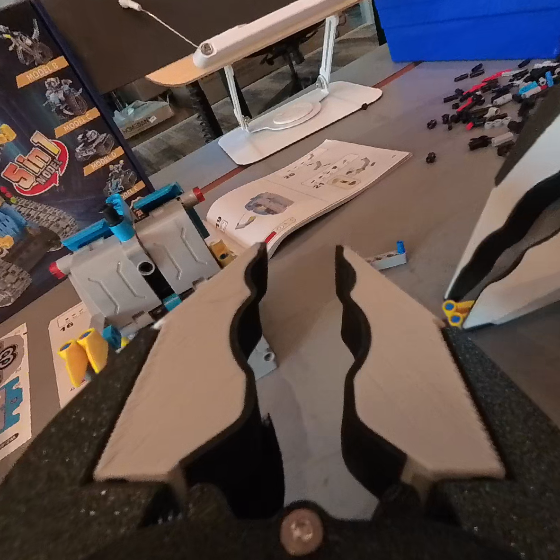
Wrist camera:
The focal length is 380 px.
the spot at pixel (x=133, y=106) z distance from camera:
393.6 centimeters
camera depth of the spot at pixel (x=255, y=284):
11.9 centimeters
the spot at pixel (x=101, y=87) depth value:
41.1 centimeters
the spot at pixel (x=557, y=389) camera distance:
16.5 centimeters
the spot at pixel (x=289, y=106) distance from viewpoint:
60.8 centimeters
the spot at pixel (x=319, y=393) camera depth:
21.2 centimeters
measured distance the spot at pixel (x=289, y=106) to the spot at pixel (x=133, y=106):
391.3 centimeters
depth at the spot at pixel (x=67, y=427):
7.2 centimeters
